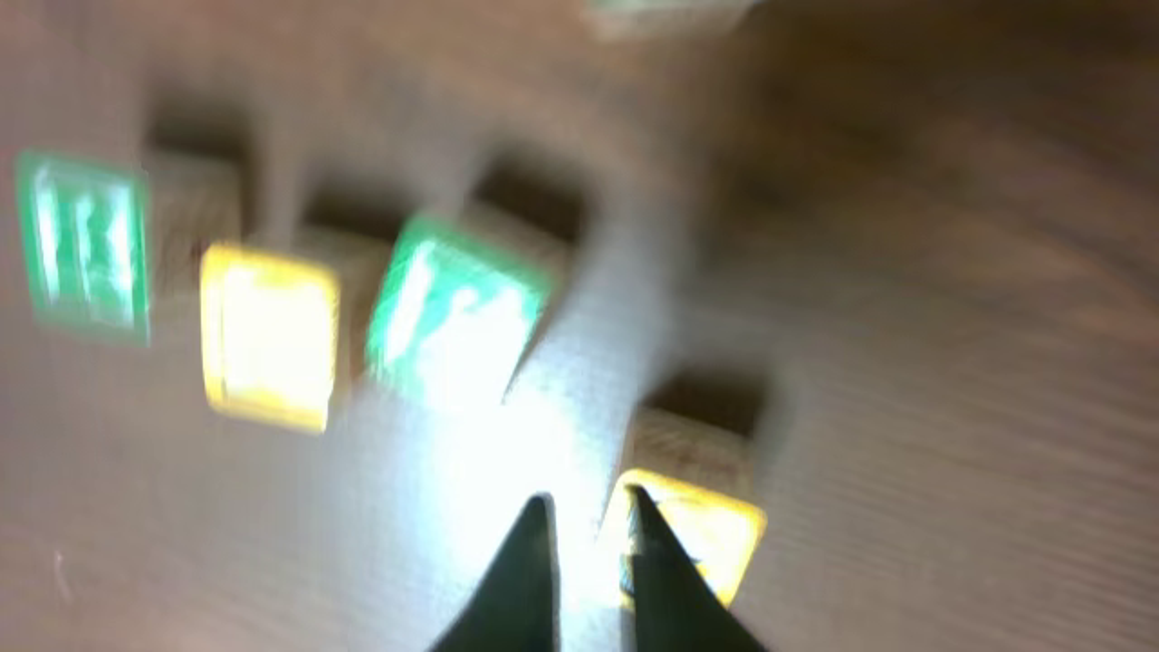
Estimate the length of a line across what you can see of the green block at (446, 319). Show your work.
Physical span: about 3.0 cm
Opposite edges: (382, 291), (521, 352)
Apparent span = sqrt((521 - 382)^2 + (352 - 291)^2) = 152 px
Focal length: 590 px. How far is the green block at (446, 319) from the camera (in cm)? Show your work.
Depth = focal length * physical span / apparent span = 590 * 3.0 / 152 = 11.6 cm
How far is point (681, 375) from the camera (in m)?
0.141
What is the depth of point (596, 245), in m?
0.136
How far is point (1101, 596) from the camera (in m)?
0.140
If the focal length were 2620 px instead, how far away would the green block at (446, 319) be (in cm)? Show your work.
Depth = focal length * physical span / apparent span = 2620 * 3.0 / 152 = 51.7 cm
